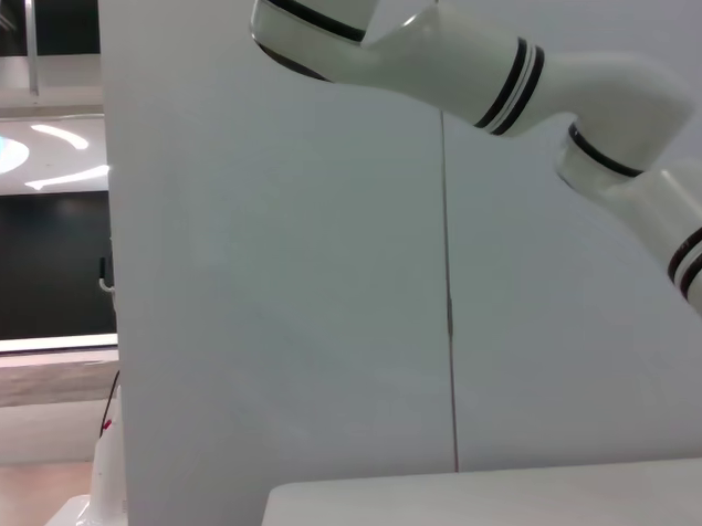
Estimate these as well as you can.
(1) i need the depth for the white wall at (x=283, y=274)
Measure in cm.
Solution: About 74.8 centimeters from the camera.
(2) Is the separation between the point at (x=621, y=481) and the camera under 200 centimeters? Yes or no?
Solution: Yes
(3) I'd like to know which is nearer the camera: the point at (x=415, y=486) or the point at (x=38, y=232).
Solution: The point at (x=415, y=486) is in front.
(4) What depth would a depth sensor at the camera report for the point at (x=433, y=172) (cm)?
Solution: Depth: 75.4 centimeters.
(5) Find the depth of the point at (x=462, y=295). Measure in cm.
Solution: About 76.2 centimeters.
(6) Give me the depth of the point at (x=268, y=338). Measure in cm.
Solution: That's 75.0 centimeters.
(7) How much distance separates the camera from the point at (x=352, y=117) (cm)?
Solution: It's 74.6 centimeters away.
